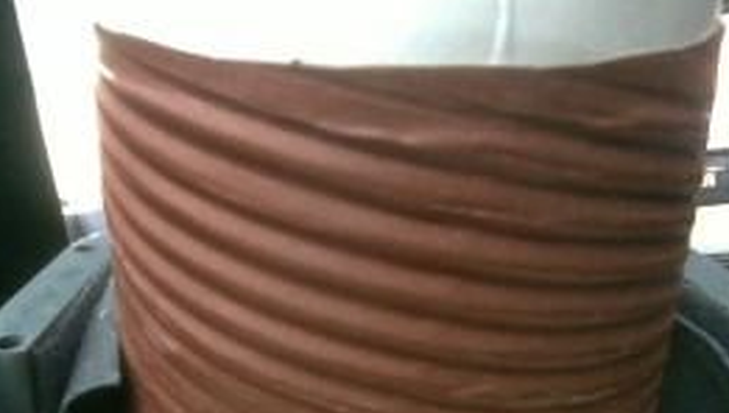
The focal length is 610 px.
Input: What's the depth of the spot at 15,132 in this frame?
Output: 1.3 m
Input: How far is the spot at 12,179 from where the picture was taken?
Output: 1.3 m
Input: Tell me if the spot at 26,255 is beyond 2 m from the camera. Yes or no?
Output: no
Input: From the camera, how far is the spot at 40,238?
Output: 1.3 m
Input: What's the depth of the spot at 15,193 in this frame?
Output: 1.3 m
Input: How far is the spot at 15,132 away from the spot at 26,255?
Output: 0.3 m
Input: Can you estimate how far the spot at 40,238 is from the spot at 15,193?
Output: 0.1 m
